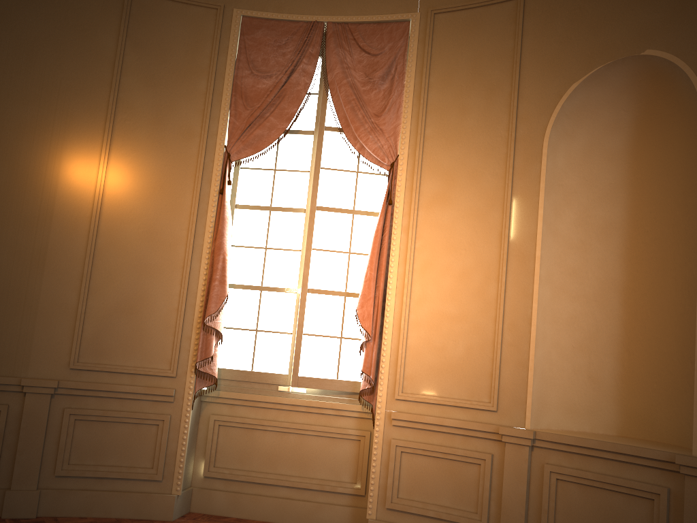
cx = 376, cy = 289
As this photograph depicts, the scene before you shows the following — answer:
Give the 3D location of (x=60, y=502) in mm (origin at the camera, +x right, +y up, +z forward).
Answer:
(-2094, -1414, 3999)

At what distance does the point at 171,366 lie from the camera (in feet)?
14.0

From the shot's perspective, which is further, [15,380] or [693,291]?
[15,380]

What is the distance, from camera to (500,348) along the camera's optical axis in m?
3.80

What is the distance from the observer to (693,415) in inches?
119

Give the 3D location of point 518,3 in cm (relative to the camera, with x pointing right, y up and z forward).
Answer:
(96, 194, 410)

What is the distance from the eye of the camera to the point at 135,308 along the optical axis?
4266 mm

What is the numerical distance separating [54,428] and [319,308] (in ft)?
6.41

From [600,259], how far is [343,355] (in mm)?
1885

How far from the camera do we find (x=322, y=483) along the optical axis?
170 inches

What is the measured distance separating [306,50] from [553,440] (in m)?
3.29

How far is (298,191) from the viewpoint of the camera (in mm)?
4651

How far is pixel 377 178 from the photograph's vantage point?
15.0 ft

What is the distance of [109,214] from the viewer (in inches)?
168

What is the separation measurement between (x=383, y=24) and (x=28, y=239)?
2949mm

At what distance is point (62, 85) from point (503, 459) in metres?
3.90

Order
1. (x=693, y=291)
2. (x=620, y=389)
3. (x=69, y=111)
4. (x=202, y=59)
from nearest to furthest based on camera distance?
(x=693, y=291), (x=620, y=389), (x=69, y=111), (x=202, y=59)

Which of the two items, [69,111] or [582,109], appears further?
[69,111]

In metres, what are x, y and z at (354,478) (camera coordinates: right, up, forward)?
(-0.16, -1.35, 4.33)

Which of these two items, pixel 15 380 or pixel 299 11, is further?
pixel 299 11

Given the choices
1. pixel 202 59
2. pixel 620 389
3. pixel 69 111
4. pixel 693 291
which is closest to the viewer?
pixel 693 291

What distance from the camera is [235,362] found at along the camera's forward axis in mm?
4533

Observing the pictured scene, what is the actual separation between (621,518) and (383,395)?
161cm
